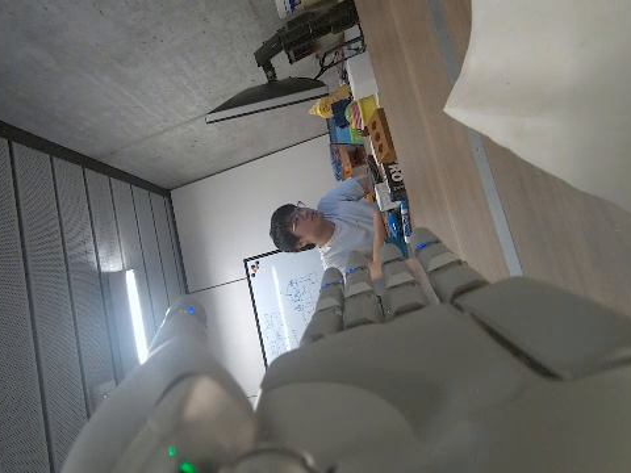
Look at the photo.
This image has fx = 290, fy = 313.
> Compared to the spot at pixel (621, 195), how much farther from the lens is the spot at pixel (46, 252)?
114.1 centimeters.
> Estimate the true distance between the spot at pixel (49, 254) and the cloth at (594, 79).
183.0 centimeters.
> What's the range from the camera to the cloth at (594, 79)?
13.4 centimeters.
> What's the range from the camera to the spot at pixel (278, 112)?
189.4 centimeters.
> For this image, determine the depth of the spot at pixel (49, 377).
113.6 centimeters.
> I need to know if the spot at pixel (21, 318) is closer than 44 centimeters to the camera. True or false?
False.
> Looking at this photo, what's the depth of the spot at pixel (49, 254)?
127.8 centimeters.
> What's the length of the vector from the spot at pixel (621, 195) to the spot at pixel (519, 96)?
7.0 centimeters.
